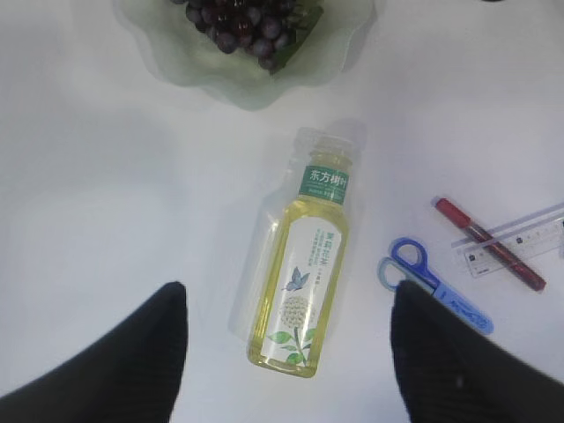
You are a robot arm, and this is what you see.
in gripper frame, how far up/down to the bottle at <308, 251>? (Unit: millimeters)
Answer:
It's 96 mm down.
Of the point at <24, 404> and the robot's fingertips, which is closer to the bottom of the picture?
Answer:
The point at <24, 404> is closer to the bottom edge than the robot's fingertips.
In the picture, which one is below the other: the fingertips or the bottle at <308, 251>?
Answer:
In the picture, the fingertips are below the bottle at <308, 251>.
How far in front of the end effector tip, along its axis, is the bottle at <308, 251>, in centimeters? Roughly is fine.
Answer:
21 cm in the pointing direction.
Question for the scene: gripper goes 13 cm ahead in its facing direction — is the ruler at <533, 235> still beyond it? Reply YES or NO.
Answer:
YES.
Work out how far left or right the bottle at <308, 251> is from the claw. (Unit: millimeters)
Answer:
18 mm right or so.
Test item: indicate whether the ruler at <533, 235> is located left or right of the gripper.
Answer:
Right, no doubt.
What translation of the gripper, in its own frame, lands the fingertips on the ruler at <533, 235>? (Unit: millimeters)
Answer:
It's 238 mm right, 114 mm down and 282 mm forward in the gripper's frame.
